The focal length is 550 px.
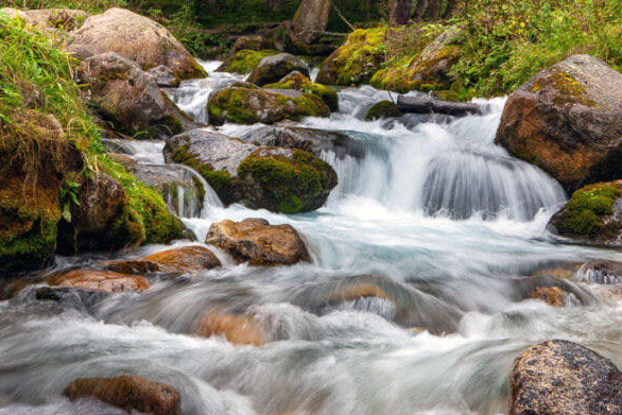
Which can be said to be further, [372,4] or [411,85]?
[372,4]

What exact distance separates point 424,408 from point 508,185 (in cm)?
594

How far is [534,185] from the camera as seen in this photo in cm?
841

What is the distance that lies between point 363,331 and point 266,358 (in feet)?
2.93

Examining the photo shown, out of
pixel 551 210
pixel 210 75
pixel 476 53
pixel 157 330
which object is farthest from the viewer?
pixel 210 75

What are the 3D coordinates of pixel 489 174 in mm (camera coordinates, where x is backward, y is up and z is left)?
(-8660, 503, -2744)

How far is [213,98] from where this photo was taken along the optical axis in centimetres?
1137

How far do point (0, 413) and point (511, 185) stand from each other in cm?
748

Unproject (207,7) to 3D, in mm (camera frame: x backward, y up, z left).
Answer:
(-24236, 8733, 4548)

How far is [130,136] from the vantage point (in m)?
9.20

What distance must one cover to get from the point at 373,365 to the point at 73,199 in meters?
2.77

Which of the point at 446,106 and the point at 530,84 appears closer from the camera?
the point at 530,84

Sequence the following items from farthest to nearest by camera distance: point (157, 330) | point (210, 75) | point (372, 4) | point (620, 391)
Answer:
point (372, 4)
point (210, 75)
point (157, 330)
point (620, 391)

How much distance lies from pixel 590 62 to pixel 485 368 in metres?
6.97

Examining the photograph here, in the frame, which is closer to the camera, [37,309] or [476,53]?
[37,309]

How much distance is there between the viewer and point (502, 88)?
11985 mm

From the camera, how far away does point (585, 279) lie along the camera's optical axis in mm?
5406

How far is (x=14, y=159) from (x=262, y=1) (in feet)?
73.8

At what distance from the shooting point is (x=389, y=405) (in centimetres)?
326

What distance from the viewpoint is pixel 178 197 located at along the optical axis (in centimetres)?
684

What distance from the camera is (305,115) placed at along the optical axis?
1110 cm

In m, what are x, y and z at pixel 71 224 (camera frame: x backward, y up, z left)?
(-4.77, -0.15, 2.11)

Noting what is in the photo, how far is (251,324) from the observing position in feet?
13.4
